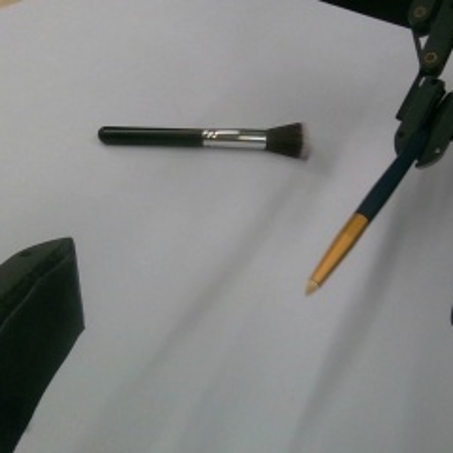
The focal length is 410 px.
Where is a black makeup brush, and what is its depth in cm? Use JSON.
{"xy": [280, 140], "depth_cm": 29.3}
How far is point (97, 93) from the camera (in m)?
0.328
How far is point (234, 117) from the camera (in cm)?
32.5
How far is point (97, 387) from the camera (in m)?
0.186
